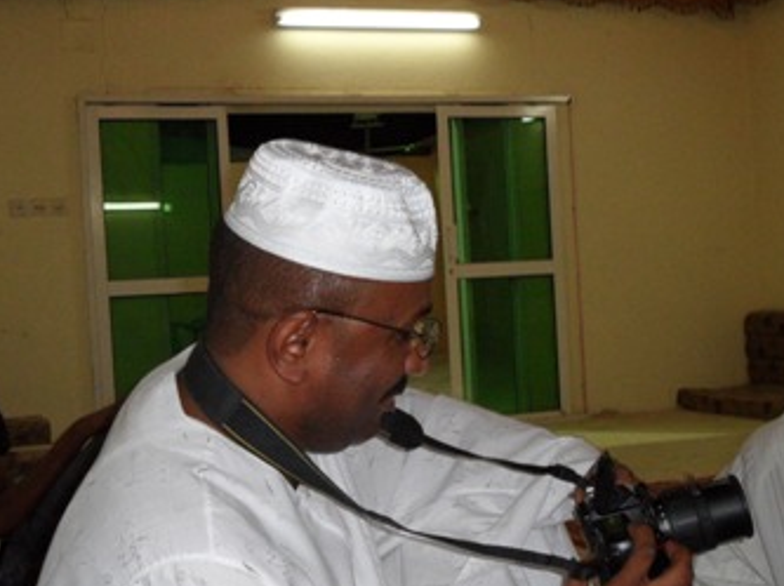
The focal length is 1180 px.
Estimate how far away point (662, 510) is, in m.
1.070
